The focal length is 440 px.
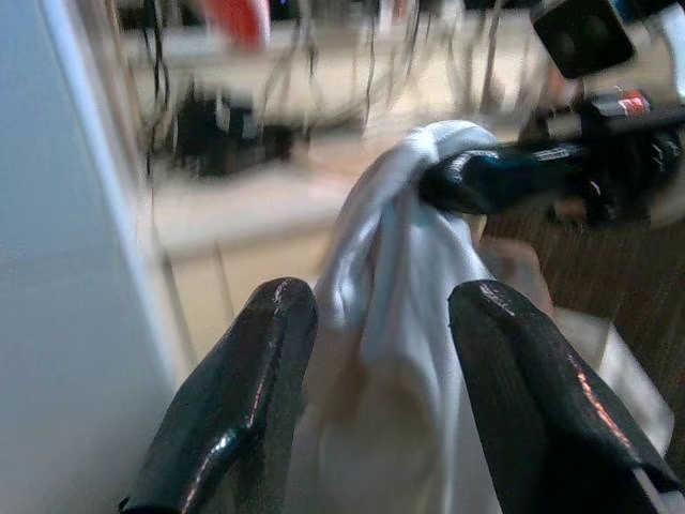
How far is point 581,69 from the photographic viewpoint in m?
0.194

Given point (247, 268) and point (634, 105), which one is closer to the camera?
point (634, 105)

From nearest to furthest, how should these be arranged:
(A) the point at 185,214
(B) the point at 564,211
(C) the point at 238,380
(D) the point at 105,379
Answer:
(C) the point at 238,380
(B) the point at 564,211
(D) the point at 105,379
(A) the point at 185,214

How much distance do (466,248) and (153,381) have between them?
234 mm

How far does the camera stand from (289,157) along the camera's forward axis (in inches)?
31.05

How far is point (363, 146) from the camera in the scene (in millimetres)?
834

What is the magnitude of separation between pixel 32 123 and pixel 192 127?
0.597 meters

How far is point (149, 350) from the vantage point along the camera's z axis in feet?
0.926

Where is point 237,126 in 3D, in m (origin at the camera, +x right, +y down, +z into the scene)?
(-0.201, -0.238, 0.801)

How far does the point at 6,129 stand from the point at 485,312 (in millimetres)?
246

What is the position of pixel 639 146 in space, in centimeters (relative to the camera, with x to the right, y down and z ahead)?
(11.8, -4.4, 17.3)

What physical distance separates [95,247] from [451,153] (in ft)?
0.671

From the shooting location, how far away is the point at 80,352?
0.865ft

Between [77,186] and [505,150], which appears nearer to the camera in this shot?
[505,150]

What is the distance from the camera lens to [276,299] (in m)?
0.085

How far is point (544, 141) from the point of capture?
18.4cm

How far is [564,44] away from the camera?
0.191 meters

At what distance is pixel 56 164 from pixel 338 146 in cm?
65.5

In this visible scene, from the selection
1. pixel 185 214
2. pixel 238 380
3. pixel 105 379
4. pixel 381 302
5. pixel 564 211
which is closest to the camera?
pixel 238 380

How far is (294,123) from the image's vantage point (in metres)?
0.799

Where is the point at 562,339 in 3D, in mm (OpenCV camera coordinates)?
(36, 14, 71)

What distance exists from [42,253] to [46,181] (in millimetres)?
40

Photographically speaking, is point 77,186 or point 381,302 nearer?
point 381,302
